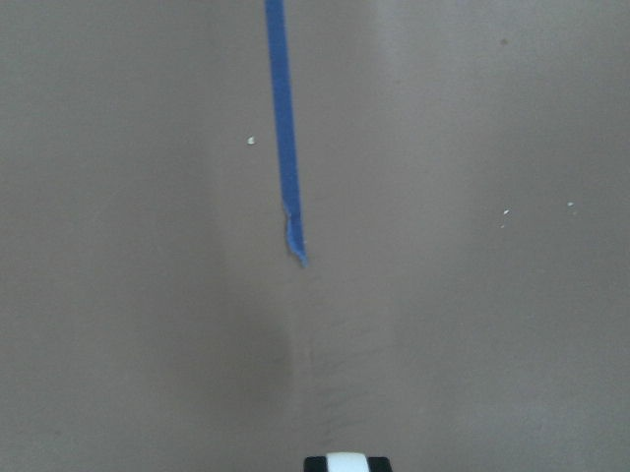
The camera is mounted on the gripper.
Depth reading at the spot at pixel <605, 403> (centimetres)? Tell me briefly.
Answer:
About 28.1 centimetres.
Checking: how far is the spot at pixel <114, 316> from my camera right now (centimetres)? Tell me briefly.
Answer:
The depth is 26.5 centimetres.
From the camera, how far is the spot at pixel <171, 390> (centimetres)? Tell me briefly.
Answer:
The camera is 26.8 centimetres from the spot at pixel <171, 390>.
